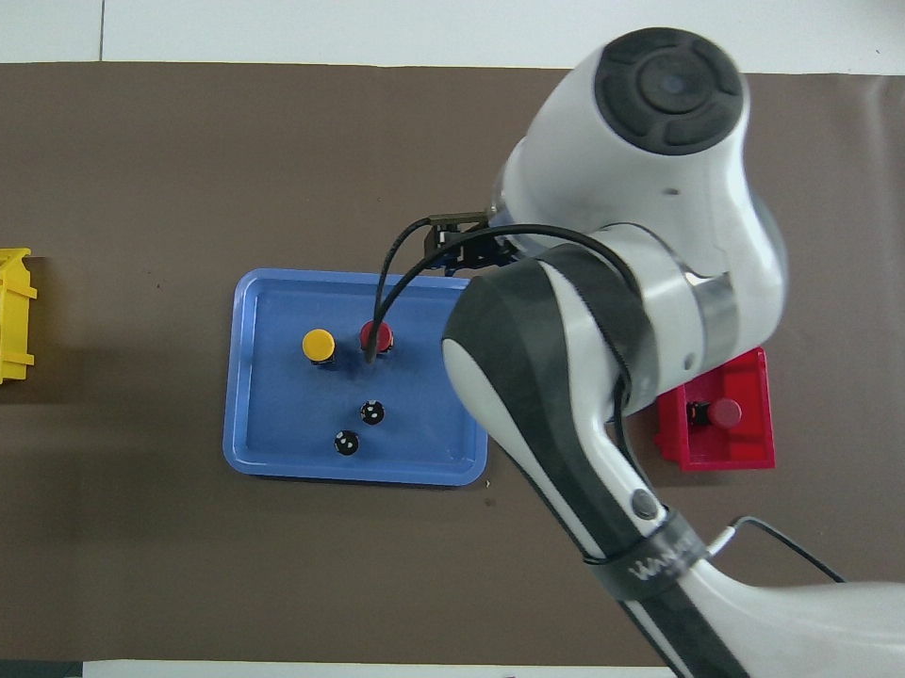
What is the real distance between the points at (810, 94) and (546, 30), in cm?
37.1
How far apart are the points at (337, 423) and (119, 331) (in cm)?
31.3
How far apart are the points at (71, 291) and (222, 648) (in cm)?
50.3
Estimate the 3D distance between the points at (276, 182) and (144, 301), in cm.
24.0
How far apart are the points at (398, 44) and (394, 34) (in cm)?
1.6
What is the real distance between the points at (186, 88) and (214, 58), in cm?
6.0
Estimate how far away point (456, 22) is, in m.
0.910
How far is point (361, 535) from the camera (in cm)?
83.0
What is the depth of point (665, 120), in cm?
29.6
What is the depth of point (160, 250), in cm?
87.5
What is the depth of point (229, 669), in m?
0.811
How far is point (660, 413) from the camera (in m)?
0.834
